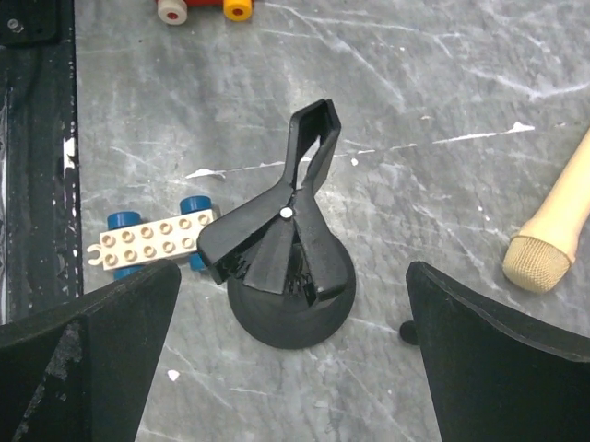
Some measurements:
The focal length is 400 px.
Operator: Say how far the surface at (178, 189) is from the surface at (453, 24).
Robot: 31.6 cm
Operator: Compute the depth of the surface at (453, 24) in camera coordinates.
Robot: 39.5 cm
Operator: From the surface at (84, 377), how far is the surface at (493, 24)?
Robot: 45.6 cm
